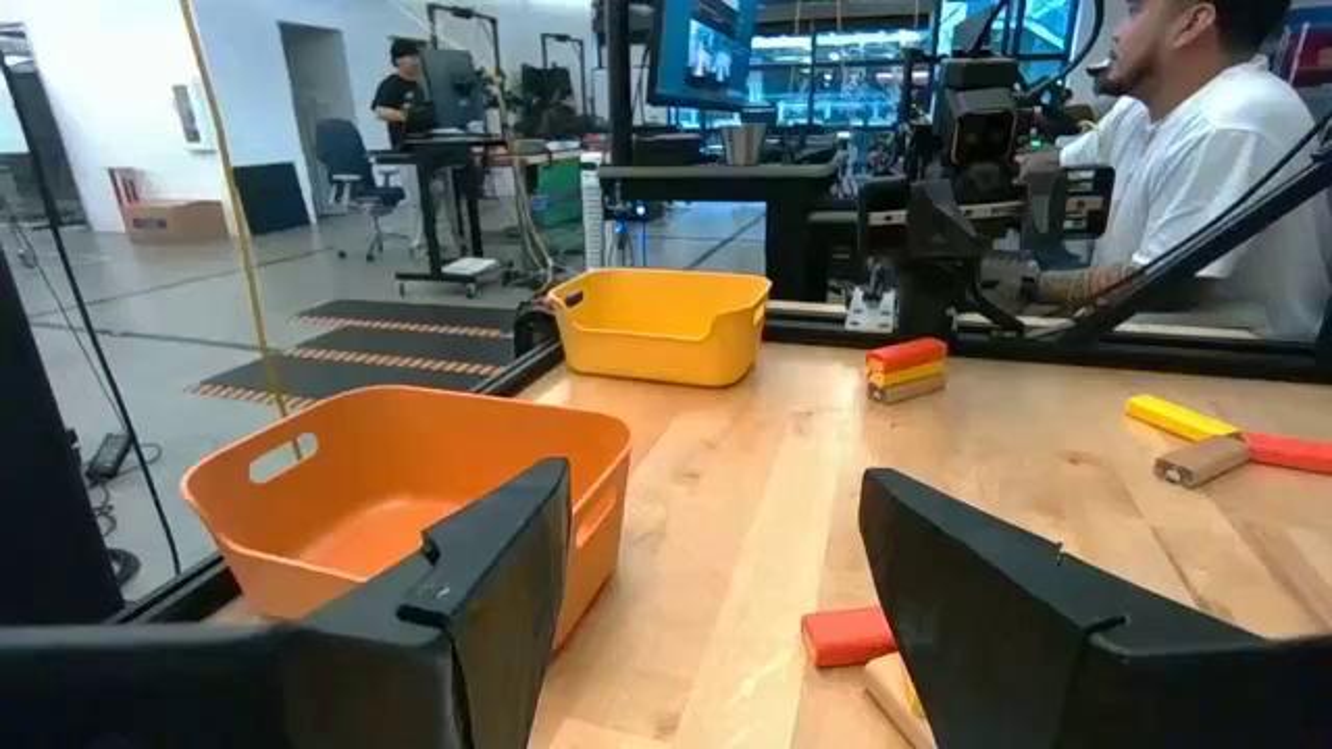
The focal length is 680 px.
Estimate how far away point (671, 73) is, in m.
1.271
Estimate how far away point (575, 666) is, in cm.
31.3
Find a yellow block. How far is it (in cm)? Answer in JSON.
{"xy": [1158, 412], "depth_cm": 53.0}
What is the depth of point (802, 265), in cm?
131.2
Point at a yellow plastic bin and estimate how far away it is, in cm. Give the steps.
Position in the image: (692, 340)
Edges: (556, 317), (760, 333)
Span in the image = √((760 − 556)² + (333 − 317)²) = 205 px
True span ≈ 19.4 cm
Depth = focal length × true span ÷ span in the image = 680 × 19.4 ÷ 205 = 64.4 cm
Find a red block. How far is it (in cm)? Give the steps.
Position in the image: (848, 635)
Edges: (846, 610), (851, 664)
Span in the image = √((851 − 846)² + (664 − 610)²) = 54 px
True span ≈ 2.4 cm
Depth = focal length × true span ÷ span in the image = 680 × 2.4 ÷ 54 = 30.2 cm
